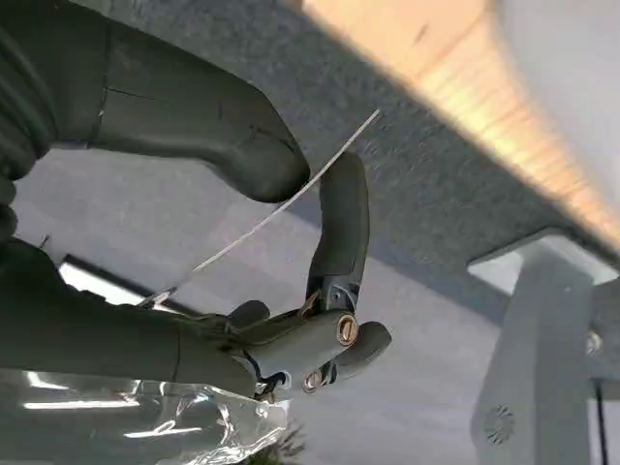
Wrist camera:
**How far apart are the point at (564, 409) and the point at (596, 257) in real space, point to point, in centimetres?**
Roughly 42.3 centimetres

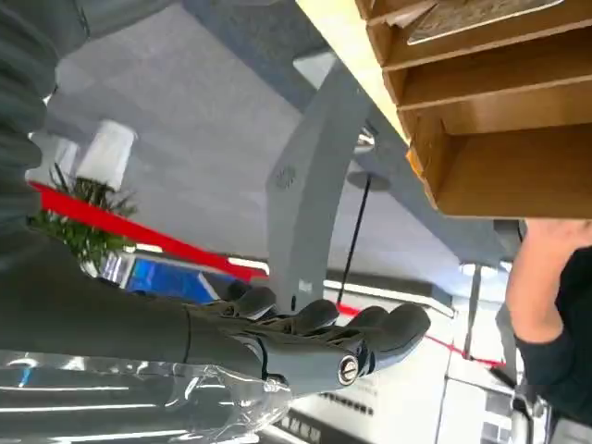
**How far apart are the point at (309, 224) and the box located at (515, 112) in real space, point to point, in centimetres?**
Roughly 105.0 centimetres

